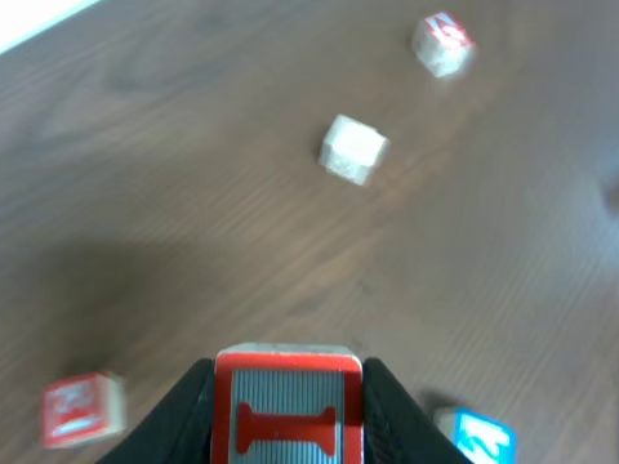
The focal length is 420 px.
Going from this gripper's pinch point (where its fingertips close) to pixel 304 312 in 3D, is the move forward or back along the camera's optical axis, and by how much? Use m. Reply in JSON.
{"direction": "forward", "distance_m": 0.180}

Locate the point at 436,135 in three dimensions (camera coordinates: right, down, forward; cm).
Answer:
(10.4, -7.9, 35.3)

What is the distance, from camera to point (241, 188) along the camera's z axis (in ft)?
1.021

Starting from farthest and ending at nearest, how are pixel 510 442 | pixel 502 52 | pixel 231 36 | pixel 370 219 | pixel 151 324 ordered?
pixel 502 52 > pixel 231 36 > pixel 370 219 > pixel 151 324 > pixel 510 442

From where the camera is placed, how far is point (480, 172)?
1.119ft

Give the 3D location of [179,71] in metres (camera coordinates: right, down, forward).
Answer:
(-0.113, -0.139, 0.356)

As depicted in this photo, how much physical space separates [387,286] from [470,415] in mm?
92

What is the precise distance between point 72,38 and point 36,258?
215mm

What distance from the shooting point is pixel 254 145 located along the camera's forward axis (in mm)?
330

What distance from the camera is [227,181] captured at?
1.026ft

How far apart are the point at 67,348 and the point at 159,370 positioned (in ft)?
0.194

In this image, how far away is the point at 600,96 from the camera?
0.394 m

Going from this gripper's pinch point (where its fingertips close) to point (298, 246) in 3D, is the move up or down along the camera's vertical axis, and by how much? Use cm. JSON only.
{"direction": "up", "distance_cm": 2.3}

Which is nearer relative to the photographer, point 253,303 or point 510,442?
point 510,442

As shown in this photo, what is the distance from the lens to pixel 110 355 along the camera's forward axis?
24.9cm

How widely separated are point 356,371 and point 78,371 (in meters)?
0.226

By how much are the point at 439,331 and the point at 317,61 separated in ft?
0.827

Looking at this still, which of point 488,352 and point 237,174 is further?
point 237,174

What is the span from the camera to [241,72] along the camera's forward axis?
0.363 meters

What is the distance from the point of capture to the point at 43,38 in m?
0.358

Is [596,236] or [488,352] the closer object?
[488,352]

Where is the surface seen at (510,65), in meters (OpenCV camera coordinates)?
(0.186, -0.156, 0.400)

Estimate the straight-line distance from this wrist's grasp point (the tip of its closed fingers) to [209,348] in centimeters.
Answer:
17.7

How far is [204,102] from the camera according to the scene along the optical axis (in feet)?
1.129

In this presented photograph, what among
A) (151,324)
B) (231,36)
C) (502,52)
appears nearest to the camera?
(151,324)

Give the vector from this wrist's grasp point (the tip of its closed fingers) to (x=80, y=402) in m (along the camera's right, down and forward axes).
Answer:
(-0.113, 0.056, 0.115)

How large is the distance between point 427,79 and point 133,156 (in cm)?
26.1
